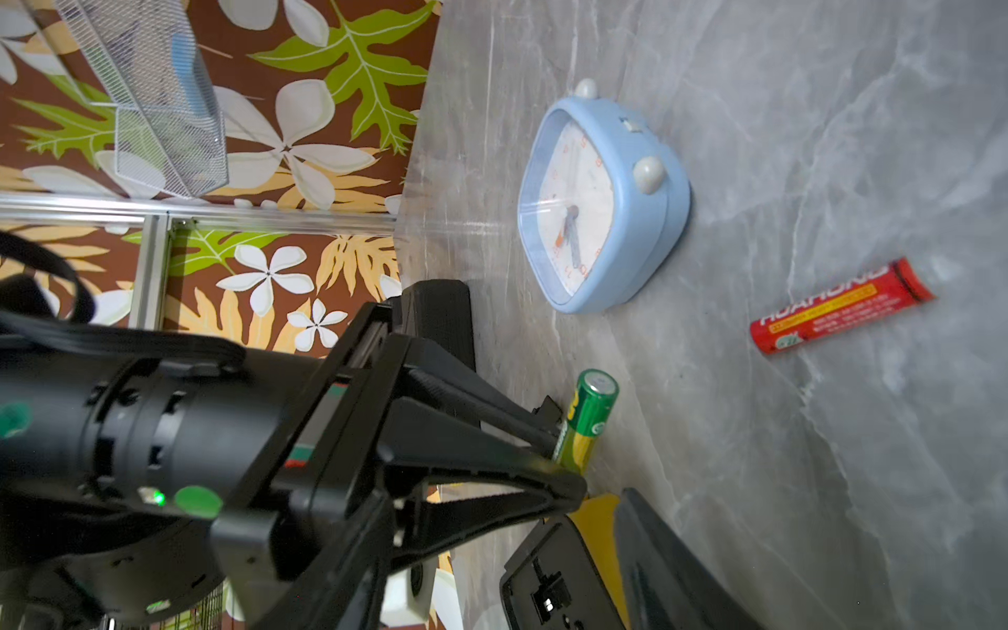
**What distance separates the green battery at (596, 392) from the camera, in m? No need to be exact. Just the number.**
0.12

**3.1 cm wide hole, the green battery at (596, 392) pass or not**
yep

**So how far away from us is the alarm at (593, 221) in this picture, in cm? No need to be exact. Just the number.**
18

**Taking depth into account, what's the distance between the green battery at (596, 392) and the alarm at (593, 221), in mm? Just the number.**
93

